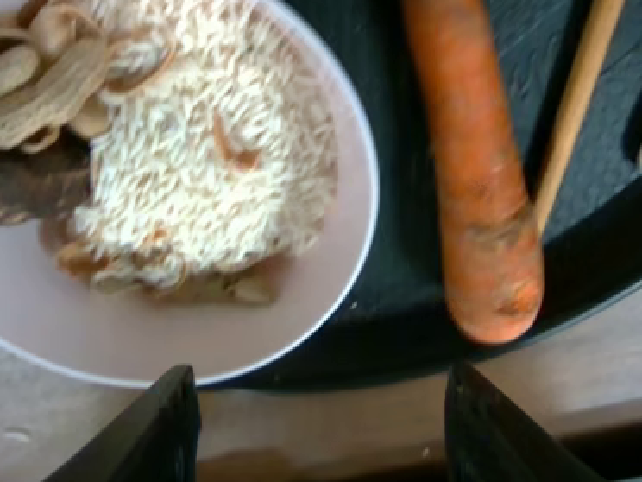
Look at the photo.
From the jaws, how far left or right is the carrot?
Right: 42 millimetres.
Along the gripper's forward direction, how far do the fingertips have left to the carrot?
77 millimetres.
